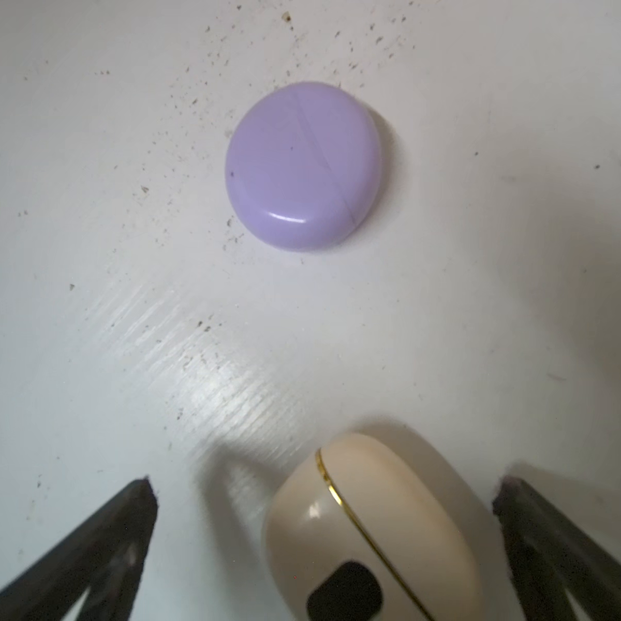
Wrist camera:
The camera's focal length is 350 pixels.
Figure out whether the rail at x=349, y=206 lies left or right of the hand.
I can't answer that: there isn't a rail in the photo.
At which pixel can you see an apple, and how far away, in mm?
I don't see the apple anywhere in the frame.
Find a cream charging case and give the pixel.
x=376, y=532
